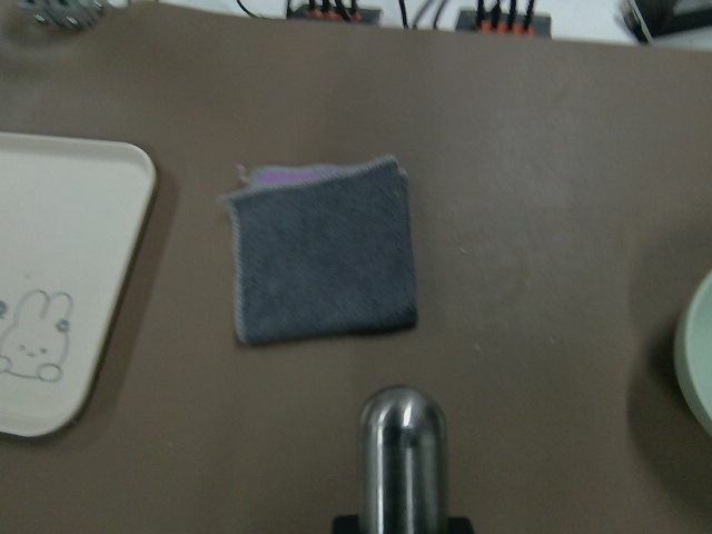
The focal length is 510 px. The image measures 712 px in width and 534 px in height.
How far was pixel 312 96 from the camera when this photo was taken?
0.41 metres

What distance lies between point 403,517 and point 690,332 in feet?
0.67

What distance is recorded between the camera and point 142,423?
33.9 centimetres

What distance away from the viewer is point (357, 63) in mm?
413

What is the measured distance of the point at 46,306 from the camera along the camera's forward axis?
37.3 cm

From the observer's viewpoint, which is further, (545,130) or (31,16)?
(31,16)

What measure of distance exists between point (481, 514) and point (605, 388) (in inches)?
4.20

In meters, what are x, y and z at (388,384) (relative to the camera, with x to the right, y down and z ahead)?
(0.020, 0.076, 0.329)

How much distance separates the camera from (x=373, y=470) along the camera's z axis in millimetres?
155

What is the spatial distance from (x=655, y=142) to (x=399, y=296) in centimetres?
21.4

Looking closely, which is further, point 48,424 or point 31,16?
point 31,16

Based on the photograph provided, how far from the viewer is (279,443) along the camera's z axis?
0.33 meters

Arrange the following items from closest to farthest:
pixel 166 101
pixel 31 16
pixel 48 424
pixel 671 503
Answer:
pixel 671 503, pixel 48 424, pixel 166 101, pixel 31 16

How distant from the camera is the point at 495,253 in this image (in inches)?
13.72

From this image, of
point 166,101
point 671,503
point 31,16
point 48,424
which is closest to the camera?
point 671,503

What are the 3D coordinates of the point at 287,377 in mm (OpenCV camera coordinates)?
(-46, 74, 338)

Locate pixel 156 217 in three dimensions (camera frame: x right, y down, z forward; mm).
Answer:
(-151, -36, 388)

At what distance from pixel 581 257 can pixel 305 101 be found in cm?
23.6

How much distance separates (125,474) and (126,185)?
0.689ft

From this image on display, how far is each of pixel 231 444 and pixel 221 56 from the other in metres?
0.31

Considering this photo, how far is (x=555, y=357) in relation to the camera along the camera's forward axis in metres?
0.32

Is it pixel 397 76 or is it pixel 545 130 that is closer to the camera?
pixel 545 130

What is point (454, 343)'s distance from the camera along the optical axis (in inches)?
13.09
